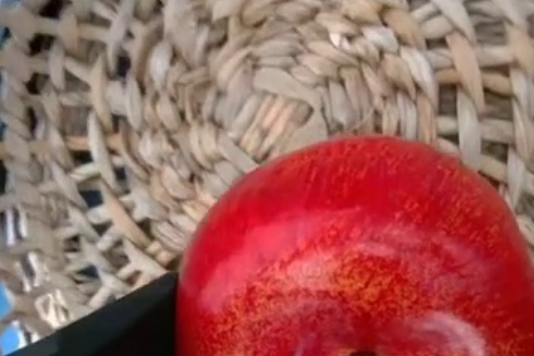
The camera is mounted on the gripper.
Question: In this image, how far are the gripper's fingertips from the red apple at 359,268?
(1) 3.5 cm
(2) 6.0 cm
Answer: 1

